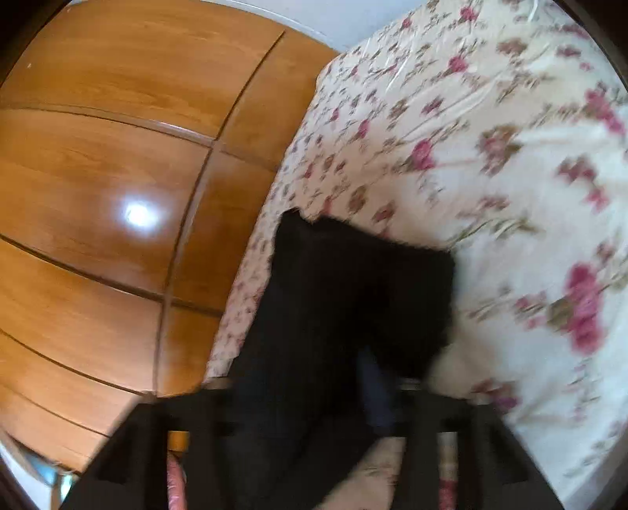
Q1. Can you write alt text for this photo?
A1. A gripper reaches toward a piece of black cloth on a floral sheet, with glossy wooden panels beside it.

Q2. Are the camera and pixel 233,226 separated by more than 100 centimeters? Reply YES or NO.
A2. NO

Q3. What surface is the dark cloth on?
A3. It is on a pale sheet printed with pink flowers, likely covering a bed.

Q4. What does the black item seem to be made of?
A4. It seems to be made of soft fabric.

